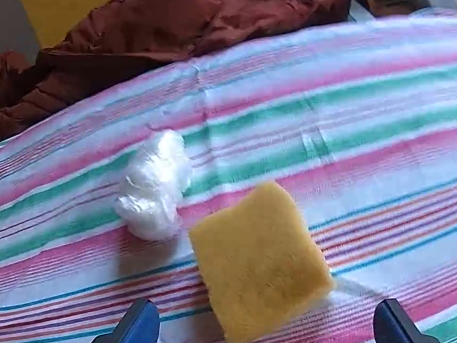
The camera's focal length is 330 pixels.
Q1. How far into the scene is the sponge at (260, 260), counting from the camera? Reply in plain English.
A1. Depth: 14.6 cm.

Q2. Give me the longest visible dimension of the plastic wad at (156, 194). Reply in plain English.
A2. Roughly 7.1 cm.

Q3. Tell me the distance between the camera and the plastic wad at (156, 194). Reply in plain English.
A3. About 18.2 cm.

